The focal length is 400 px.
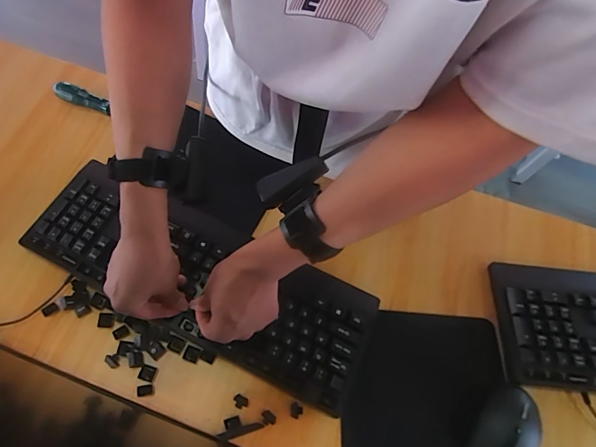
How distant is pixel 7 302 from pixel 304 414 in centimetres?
38.7

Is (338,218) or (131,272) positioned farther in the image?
(131,272)

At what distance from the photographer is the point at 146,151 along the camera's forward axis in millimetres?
364

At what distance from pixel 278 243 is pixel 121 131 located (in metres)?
0.180

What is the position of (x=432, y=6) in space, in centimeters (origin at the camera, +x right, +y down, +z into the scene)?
(6.8, -11.2, 21.7)

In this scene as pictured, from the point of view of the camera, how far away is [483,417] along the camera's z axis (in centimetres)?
48.3

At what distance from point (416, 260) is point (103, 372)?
42.1 centimetres

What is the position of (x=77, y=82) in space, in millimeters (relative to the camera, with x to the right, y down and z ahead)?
(-363, -232, 622)

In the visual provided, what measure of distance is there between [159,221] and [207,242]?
0.446ft

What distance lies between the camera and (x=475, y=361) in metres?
0.524

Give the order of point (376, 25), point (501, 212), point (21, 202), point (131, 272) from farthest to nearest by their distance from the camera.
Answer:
point (501, 212) > point (21, 202) > point (131, 272) > point (376, 25)

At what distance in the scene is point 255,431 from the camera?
0.449m

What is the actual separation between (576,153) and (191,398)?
0.424 meters

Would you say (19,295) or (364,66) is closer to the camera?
(364,66)

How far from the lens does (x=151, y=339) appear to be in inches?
18.47

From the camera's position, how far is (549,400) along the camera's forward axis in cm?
52.4

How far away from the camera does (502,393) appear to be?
0.494 m

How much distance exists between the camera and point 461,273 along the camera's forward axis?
0.573m

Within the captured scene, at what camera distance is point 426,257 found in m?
0.577

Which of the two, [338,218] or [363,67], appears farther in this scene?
[338,218]

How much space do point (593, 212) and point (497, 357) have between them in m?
1.464

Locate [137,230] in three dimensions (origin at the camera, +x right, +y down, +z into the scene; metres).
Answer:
(-0.155, 0.006, 0.373)

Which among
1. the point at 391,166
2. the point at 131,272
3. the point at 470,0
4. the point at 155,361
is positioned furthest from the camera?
the point at 155,361
